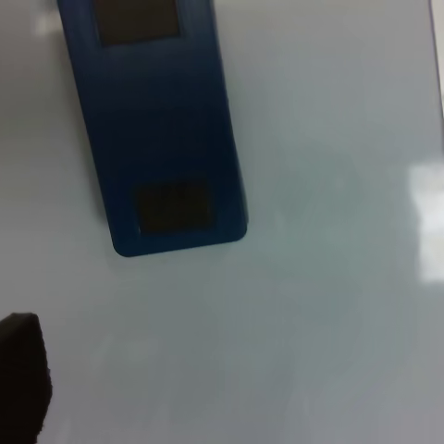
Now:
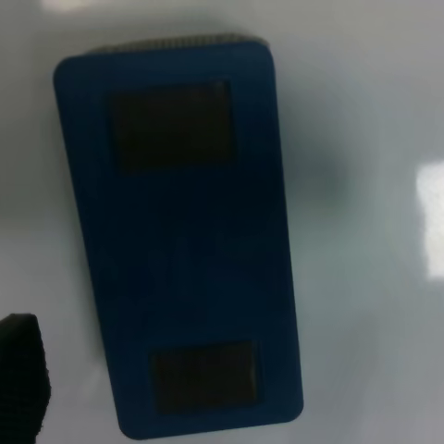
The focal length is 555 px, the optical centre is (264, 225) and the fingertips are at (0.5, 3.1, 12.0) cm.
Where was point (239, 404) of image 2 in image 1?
[201, 226]
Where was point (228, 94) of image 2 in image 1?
out of view
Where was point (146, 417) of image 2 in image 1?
[133, 238]
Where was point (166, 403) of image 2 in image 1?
[148, 228]
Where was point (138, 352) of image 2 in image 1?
[125, 188]
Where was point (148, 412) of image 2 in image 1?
[135, 235]
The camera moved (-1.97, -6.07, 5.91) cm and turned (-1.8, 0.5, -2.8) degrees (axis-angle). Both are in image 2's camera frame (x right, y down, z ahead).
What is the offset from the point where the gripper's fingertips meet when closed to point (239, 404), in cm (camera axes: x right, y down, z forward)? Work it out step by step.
In image 1: (201, 226)
Lens distortion: small
Corrected for the turn = (201, 226) rotated by (1.8, -0.5, 2.8) degrees = (197, 205)
Disparity in y = 205 - 404 = -199 px
Pixels from centre = 205 - 225 = -20 px
Depth = (focal length * move down - pixels from centre * move ahead) / disparity = (555 * (-6.07) - (-20) * 5.91) / (-199) = (-3368.85 - (-118.2)) / (-199) = -3250.65 / (-199) = 16.3 cm
Right of the camera = (x - centre x) * depth / focal length = (239 - 264) * 16.3 / 555 = -0.7 cm
Down from the camera = (y - centre y) * depth / focal length = (404 - 225) * 16.3 / 555 = 5.3 cm
Offset = (right, down, depth) - fingertips = (-0.7, 5.3, 16.3) - (0.5, 3.1, 12.0) = (-1.2, 2.2, 4.3) cm
Would the fingertips close on that exact spot? no
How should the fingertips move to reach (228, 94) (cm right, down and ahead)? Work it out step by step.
In image 1: out of view, so can't triangulate
Depth by eye: about 14.3 cm
Right of the camera = (x - centre x) * depth / focal length = (228 - 264) * 14.3 / 555 = -0.9 cm
Down from the camera = (y - centre y) * depth / focal length = (94 - 225) * 14.3 / 555 = -3.4 cm
Offset = (right, down, depth) - fingertips = (-0.9, -3.4, 14.3) - (0.5, 3.1, 12.0) = (-1.4, -6.5, 2.3) cm
Would the fingertips close on that exact spot? no
